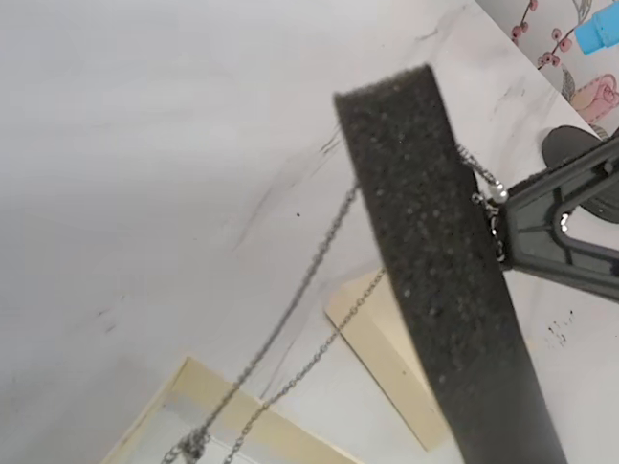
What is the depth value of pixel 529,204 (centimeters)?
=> about 14.5 centimeters
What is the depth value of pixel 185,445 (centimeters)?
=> about 29.6 centimeters
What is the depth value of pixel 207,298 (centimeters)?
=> about 34.4 centimeters
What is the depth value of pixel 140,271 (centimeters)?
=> about 34.3 centimeters
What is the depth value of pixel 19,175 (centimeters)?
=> about 35.5 centimeters
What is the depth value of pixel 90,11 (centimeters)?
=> about 45.1 centimeters
